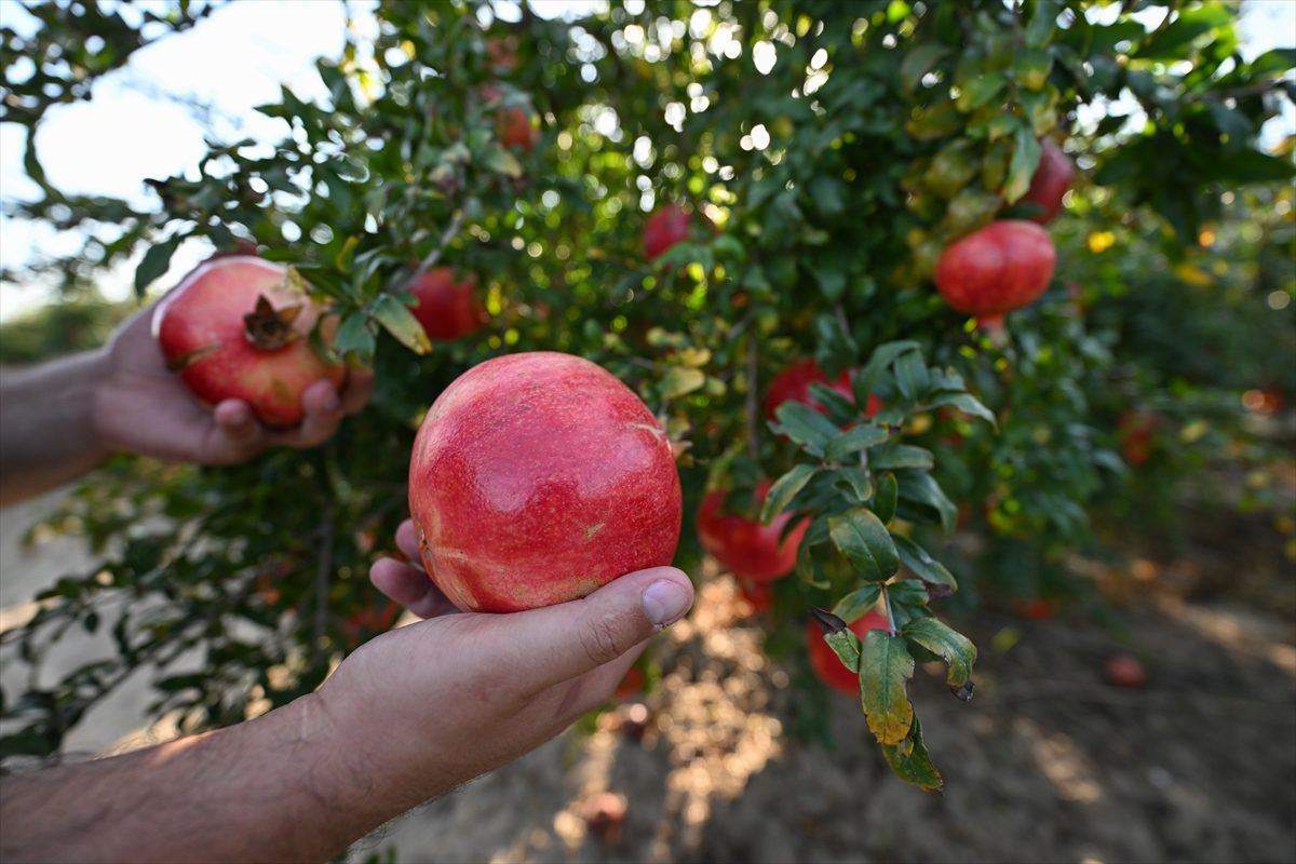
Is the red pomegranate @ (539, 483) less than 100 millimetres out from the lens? No
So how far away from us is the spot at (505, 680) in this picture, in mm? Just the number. 305
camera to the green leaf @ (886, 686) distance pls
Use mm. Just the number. 264
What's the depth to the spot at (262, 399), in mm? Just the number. 454
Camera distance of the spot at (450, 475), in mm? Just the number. 319
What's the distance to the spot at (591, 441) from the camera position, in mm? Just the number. 315
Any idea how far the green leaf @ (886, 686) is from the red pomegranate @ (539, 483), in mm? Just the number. 146
